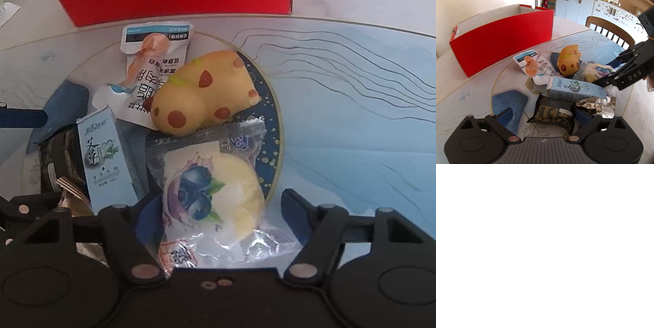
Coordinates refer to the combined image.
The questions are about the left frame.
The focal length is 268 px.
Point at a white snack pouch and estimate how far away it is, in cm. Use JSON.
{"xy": [148, 61], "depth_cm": 22.5}
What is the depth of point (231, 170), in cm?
13.3
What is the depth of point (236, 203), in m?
0.124
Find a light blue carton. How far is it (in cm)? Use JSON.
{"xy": [104, 158], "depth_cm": 16.4}
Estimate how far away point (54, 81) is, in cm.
26.4
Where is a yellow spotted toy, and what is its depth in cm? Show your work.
Position in the image: (195, 98)
Opposite edges: (153, 122), (246, 70)
Span in the image = sqrt((246 - 153)^2 + (122 - 70)^2) = 107 px
Physical span: about 7.1 cm
Depth = focal length * physical span / span in the image = 268 * 7.1 / 107 = 17.8 cm
